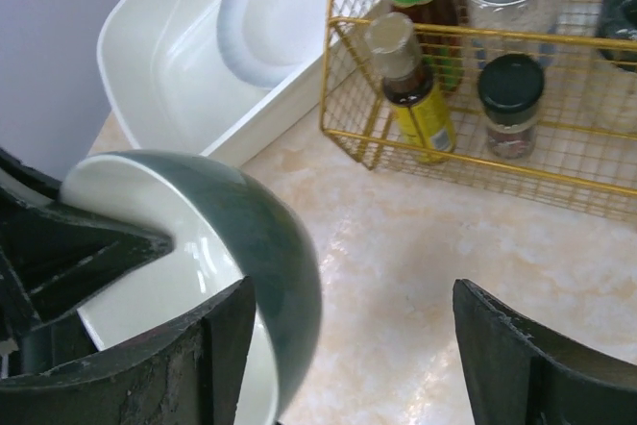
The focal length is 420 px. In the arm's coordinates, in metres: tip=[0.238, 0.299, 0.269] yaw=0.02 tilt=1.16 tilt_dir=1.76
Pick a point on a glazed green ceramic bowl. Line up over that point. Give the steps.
Glazed green ceramic bowl: pixel (238, 213)
Going straight down, the gripper lands at: (456, 319)
Offset right in the image ≈ -0.049 m
Offset up in the image ≈ 0.031 m
Image right, in the arm's axes = (cos(yaw), sin(yaw)) = (cos(0.02), sin(0.02)) = (1.000, 0.020)
Image up, in the arm's axes = (-sin(yaw), cos(yaw)) = (-0.020, 1.000)
Move = offset right × image right + offset up × image up = -0.049 × (1.000, 0.020) + 0.031 × (-0.020, 1.000) = (-0.050, 0.030) m
Goal = tip + move = (0.238, 0.299) + (-0.050, 0.030) = (0.188, 0.329) m
Length of the move = √((-0.050)² + 0.030²) = 0.058 m
Already lined up (within 0.02 m)? 0.058 ≥ 0.02, so no
